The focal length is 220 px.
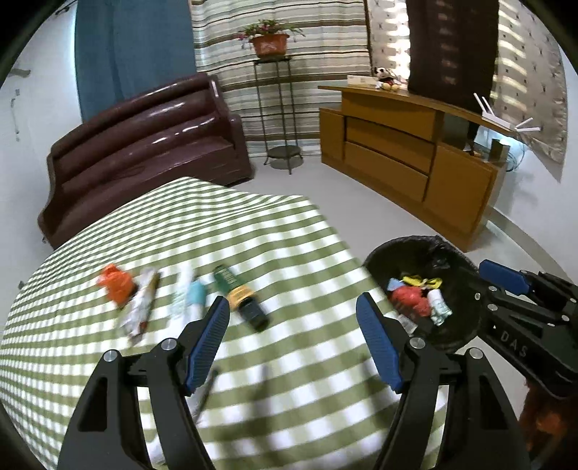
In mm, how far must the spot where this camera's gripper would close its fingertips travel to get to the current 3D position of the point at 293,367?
61

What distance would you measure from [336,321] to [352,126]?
1.43m

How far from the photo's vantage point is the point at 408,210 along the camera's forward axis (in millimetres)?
1211

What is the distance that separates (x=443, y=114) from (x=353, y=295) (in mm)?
1045

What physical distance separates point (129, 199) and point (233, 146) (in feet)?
2.77

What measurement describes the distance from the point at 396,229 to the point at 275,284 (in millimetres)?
1091

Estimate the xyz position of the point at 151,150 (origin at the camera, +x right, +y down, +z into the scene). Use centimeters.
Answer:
(-117.5, -77.5, 145.7)

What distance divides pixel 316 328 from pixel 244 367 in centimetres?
6.7

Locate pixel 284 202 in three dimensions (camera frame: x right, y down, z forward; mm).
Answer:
(-12, -59, 319)

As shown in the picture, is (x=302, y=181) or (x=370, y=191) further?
(x=302, y=181)

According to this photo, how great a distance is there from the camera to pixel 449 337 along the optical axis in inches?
9.80

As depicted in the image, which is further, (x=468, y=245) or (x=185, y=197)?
(x=468, y=245)

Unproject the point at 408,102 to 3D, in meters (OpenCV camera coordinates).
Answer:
(0.548, -0.666, 0.786)

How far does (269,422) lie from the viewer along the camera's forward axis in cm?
11.9

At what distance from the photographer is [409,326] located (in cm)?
29.6

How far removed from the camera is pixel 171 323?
17.7 centimetres

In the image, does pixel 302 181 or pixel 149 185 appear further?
pixel 302 181

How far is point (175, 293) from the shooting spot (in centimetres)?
21.2

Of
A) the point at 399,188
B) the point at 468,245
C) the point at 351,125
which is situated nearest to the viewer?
the point at 468,245

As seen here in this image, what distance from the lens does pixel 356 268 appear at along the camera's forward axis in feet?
0.71

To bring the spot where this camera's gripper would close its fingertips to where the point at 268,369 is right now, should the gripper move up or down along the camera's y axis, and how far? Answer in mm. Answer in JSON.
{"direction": "down", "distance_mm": 62}

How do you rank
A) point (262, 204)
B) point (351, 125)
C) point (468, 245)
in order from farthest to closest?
point (351, 125), point (468, 245), point (262, 204)

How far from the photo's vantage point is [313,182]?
1575mm

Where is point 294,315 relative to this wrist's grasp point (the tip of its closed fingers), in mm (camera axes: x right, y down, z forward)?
(2, 27, 51)

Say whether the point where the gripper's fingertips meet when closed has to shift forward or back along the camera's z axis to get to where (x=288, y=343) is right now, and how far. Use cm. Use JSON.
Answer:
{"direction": "forward", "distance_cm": 3.2}

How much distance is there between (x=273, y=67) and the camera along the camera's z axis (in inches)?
55.49

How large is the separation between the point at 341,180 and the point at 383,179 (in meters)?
0.36
